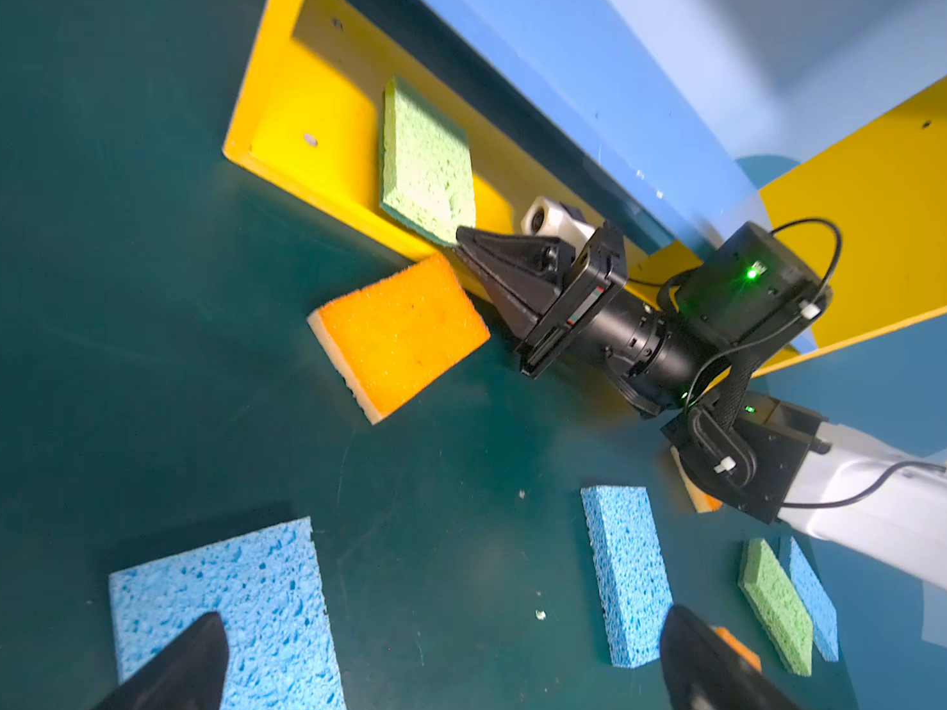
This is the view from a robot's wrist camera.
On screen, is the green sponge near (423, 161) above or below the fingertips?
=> above
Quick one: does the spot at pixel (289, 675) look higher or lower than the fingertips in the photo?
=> lower
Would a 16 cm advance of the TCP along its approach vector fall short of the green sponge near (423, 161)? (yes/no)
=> yes
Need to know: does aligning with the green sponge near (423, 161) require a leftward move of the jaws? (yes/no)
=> yes
